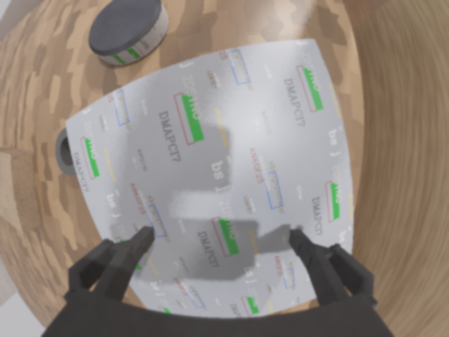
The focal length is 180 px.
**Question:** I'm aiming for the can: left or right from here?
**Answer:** left

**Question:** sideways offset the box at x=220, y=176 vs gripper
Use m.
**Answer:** 0.001 metres to the left

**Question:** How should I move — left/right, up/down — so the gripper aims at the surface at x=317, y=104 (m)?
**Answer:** 0.072 metres to the right and 0.095 metres up

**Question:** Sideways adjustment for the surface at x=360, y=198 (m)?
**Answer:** 0.337 metres to the right

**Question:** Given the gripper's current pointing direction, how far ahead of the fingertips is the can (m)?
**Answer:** 0.021 metres

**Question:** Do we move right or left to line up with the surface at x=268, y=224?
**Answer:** right

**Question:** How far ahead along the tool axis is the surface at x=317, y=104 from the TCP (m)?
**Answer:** 0.015 metres

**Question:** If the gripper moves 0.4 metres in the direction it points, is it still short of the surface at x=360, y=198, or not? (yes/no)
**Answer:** no

